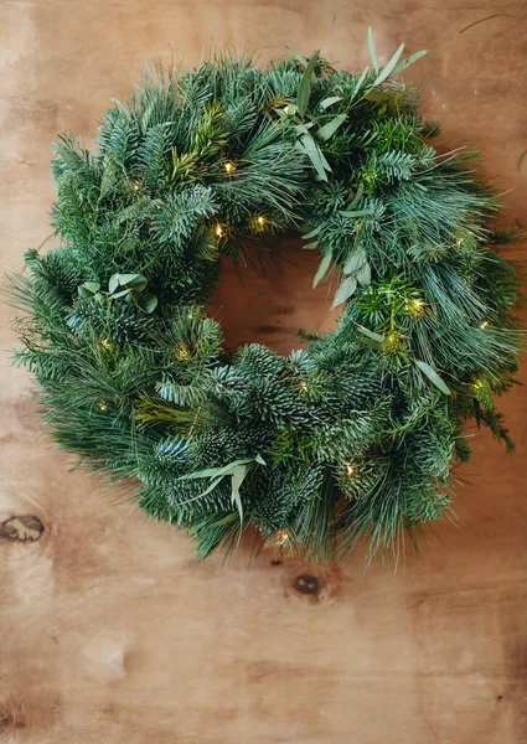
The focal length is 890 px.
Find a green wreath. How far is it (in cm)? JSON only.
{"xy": [253, 398], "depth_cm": 86.8}
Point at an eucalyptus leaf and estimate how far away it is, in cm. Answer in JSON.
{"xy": [305, 86], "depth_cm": 86.9}
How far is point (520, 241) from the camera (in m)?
1.003
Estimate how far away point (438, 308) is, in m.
0.890
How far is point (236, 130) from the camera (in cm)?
88.8
